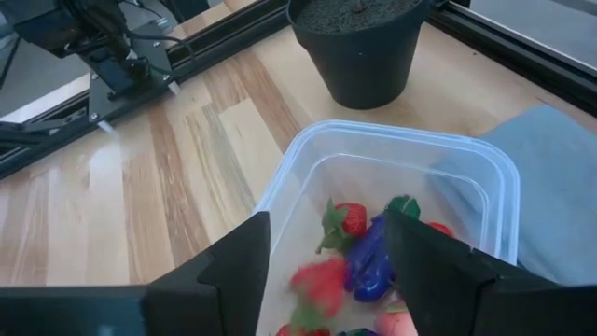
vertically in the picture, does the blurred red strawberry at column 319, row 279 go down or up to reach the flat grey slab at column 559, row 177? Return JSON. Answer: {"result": "up"}
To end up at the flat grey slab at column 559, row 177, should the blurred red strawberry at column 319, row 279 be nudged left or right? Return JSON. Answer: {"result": "right"}
